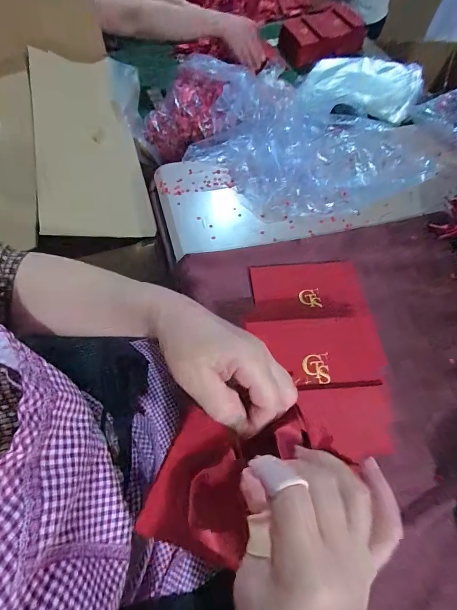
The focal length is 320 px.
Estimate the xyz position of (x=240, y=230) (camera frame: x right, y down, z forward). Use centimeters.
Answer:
(1.7, -10.4, 44.3)

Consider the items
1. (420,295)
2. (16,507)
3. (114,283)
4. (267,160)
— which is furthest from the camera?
(267,160)

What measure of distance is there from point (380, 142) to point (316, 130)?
0.11 metres

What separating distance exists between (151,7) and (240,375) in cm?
110.1

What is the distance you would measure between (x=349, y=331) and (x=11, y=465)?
0.34 metres

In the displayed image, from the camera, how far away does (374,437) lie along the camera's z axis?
0.31 metres

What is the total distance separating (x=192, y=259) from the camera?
0.41m

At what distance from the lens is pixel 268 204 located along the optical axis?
0.46m

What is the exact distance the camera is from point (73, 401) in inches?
9.37

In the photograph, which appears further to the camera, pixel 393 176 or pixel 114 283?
pixel 393 176

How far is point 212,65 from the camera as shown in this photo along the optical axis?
26.06 inches

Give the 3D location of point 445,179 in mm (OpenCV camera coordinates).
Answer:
(345, -198, 502)

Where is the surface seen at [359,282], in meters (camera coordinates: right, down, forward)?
(0.173, -0.030, 0.418)

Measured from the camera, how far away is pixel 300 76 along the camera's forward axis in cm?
100.9

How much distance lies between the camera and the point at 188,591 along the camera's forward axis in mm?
405

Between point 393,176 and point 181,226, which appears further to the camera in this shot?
point 393,176

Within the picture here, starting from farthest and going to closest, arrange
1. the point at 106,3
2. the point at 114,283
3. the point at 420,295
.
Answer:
the point at 106,3, the point at 420,295, the point at 114,283

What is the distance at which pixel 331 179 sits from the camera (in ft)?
1.57

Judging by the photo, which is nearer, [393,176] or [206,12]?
[393,176]

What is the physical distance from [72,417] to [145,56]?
4.203ft

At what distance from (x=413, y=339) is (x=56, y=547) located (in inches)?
15.81

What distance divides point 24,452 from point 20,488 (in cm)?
2.0

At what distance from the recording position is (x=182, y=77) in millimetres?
694
